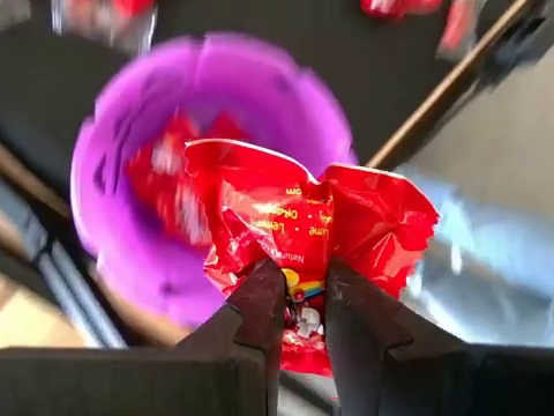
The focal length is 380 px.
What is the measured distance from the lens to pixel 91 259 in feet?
1.008

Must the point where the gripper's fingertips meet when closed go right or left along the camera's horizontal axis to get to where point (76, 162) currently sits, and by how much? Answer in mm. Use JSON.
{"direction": "left", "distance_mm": 120}

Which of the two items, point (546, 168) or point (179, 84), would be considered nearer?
point (179, 84)

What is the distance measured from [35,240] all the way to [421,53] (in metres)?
0.393

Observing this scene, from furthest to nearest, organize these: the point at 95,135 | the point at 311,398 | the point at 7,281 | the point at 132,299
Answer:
the point at 311,398 → the point at 7,281 → the point at 132,299 → the point at 95,135

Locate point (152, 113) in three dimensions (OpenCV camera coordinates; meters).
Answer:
(-0.105, -0.079, 0.313)

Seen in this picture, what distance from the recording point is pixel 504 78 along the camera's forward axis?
1.254ft

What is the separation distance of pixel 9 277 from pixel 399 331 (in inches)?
14.64

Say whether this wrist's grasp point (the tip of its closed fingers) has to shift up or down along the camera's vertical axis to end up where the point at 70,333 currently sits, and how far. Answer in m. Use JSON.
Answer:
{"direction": "down", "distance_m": 0.105}

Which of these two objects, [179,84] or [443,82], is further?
[443,82]

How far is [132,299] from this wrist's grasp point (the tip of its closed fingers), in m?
0.167

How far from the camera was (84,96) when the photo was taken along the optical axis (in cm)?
30.7

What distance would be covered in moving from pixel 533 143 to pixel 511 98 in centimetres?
23.2

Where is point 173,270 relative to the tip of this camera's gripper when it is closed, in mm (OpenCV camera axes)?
(-90, 30, 184)

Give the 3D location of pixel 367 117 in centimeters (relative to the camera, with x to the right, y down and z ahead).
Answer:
(9.3, -9.3, 38.5)

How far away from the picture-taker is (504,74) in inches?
14.97

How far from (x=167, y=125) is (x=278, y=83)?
0.408 feet

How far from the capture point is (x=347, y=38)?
35.8cm

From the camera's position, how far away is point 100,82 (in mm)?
308

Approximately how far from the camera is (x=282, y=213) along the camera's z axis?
0.295 feet

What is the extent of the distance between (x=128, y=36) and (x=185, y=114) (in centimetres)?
7.6

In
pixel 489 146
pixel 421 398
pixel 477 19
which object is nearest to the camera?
pixel 421 398

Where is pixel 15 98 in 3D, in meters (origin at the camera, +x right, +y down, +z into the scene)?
(-0.209, -0.087, 0.292)

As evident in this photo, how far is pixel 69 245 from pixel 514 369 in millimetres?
321

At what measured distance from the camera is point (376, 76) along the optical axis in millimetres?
376

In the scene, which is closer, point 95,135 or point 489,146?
point 95,135

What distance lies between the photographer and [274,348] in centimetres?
6.9
